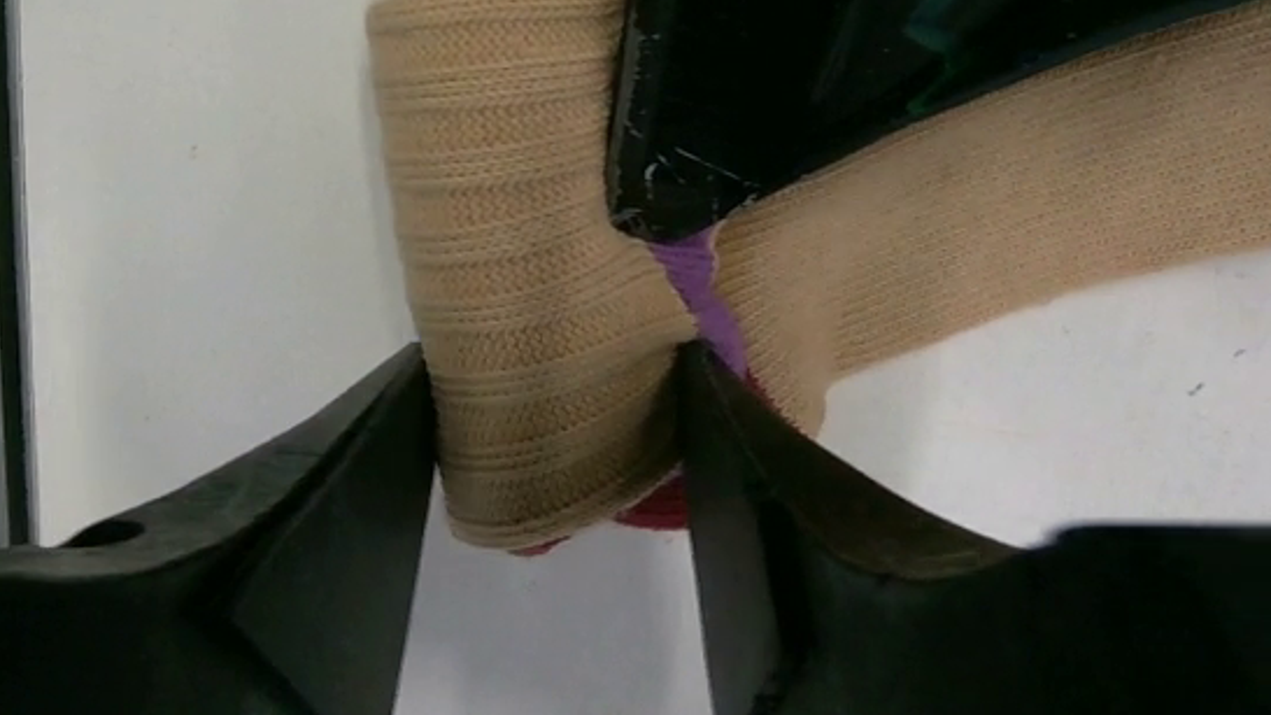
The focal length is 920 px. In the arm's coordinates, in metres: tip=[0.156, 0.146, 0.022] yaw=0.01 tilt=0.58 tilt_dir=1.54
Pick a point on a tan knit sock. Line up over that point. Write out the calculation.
Tan knit sock: at (1158, 152)
Spot straight below the gripper: (556, 365)
Error right in the picture ~ 0.099 m
Error up in the picture ~ 0.033 m
Picture right, in the arm's axes = (cos(yaw), sin(yaw)) = (cos(0.01), sin(0.01)) = (1.000, 0.010)
Picture up, in the arm's axes = (-sin(yaw), cos(yaw)) = (-0.010, 1.000)
Move = error right * picture right + error up * picture up = 0.099 * (1.000, 0.010) + 0.033 * (-0.010, 1.000) = (0.099, 0.034) m
New position = tip + move = (0.156, 0.146) + (0.099, 0.034) = (0.255, 0.180) m
Length of the move = sqrt(0.099**2 + 0.034**2) = 0.105 m
Already lined up (within 0.02 m)? 0.105 >= 0.02, so no
